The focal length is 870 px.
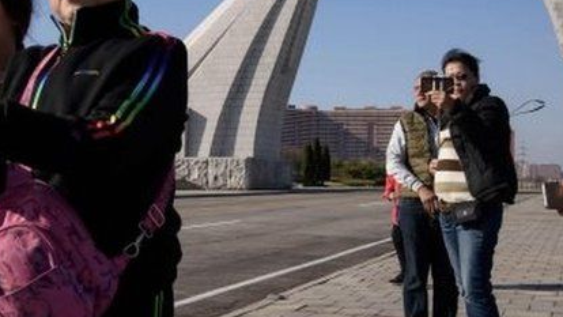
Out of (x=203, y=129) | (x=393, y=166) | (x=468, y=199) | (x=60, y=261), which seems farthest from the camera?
(x=203, y=129)

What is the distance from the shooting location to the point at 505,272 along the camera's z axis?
11081 millimetres

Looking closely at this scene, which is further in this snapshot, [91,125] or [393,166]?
[393,166]

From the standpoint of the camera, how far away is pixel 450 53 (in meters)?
5.77

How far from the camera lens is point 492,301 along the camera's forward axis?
17.6 feet

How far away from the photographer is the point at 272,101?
1719 inches

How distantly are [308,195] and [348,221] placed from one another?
1785 cm

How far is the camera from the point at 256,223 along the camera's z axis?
59.7 feet

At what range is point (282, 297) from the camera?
8.31m

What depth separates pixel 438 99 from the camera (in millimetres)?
5567

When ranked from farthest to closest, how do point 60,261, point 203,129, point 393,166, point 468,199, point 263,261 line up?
point 203,129 > point 263,261 > point 393,166 > point 468,199 > point 60,261

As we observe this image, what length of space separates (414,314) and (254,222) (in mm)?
12395

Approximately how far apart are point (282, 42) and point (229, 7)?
373cm

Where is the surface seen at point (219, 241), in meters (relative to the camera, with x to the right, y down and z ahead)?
(-1.01, 1.33, 14.06)

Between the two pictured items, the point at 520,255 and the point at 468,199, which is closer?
the point at 468,199

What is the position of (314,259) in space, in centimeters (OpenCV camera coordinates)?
(45, 140, 1231)

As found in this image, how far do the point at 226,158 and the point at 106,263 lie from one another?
40004mm

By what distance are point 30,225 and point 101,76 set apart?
1.26 ft

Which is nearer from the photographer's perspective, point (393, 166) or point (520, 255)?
point (393, 166)

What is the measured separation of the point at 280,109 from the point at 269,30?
407 centimetres

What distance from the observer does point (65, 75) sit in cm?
201

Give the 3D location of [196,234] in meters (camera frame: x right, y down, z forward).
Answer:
(-1.48, 1.31, 15.07)

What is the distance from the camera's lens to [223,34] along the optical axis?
43.8 meters
